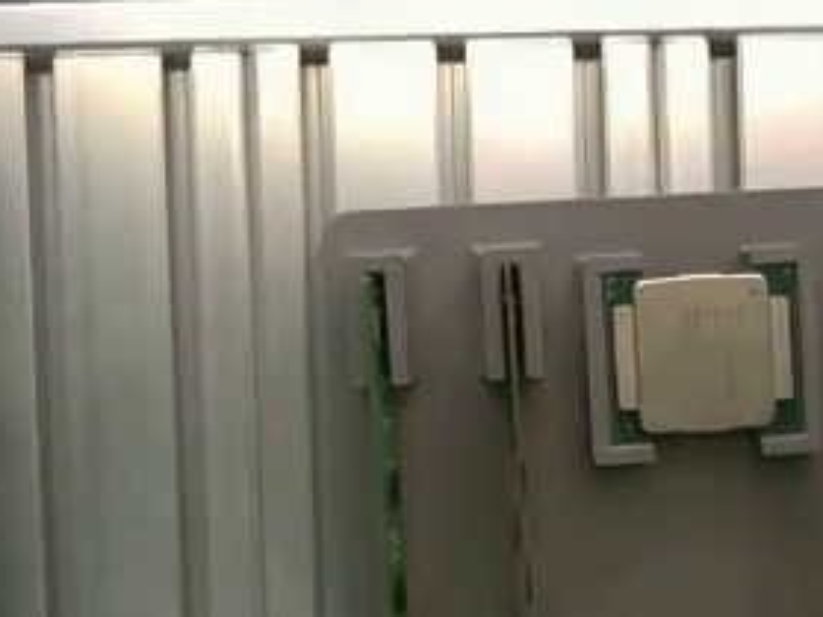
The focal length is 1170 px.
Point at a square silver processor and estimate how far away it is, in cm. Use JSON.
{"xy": [700, 329], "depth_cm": 32.1}
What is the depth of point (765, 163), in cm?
34.2
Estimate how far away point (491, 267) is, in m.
0.311
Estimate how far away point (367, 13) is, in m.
0.338
